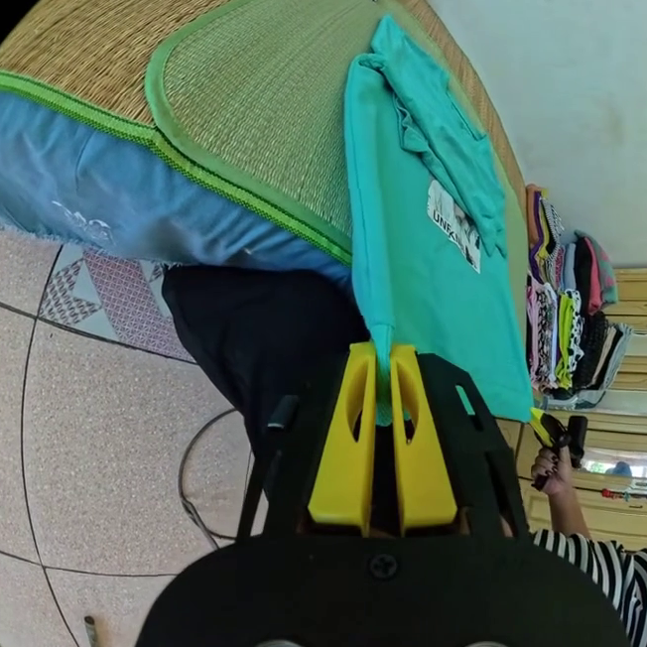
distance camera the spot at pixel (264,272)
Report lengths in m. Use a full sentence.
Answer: The z-distance from the camera to the spot at pixel (264,272) is 0.476 m.
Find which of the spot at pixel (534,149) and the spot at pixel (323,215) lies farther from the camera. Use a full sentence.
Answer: Seen from the camera, of the spot at pixel (534,149) and the spot at pixel (323,215) the further one is the spot at pixel (534,149).
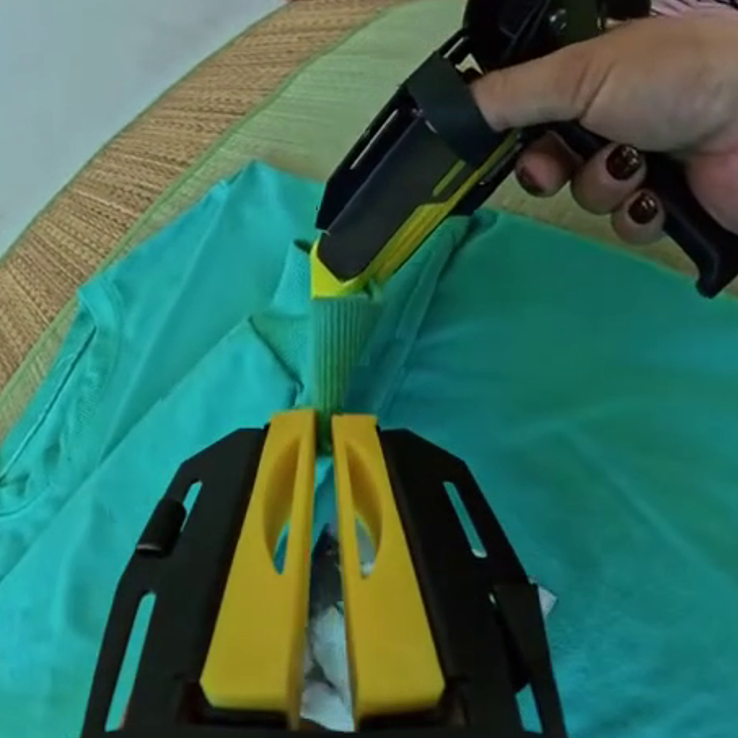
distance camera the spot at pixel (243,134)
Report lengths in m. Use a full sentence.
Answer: The z-distance from the camera to the spot at pixel (243,134) is 0.617 m.
